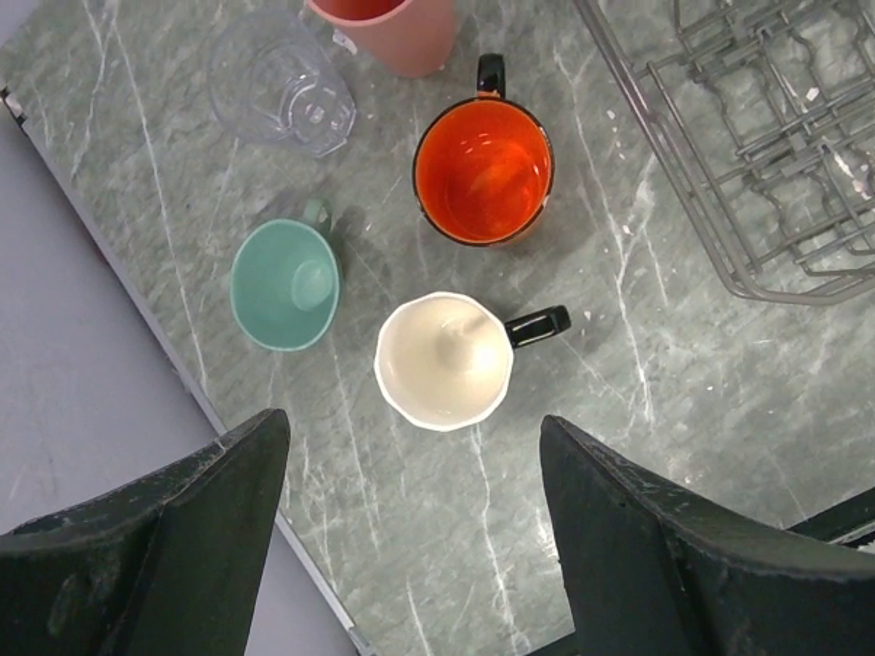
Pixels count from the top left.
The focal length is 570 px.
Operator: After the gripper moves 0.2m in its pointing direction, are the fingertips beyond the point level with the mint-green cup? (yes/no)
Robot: no
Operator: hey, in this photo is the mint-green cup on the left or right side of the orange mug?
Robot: left
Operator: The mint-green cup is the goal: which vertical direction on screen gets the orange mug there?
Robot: down
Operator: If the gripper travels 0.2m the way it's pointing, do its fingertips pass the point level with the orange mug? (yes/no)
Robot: no
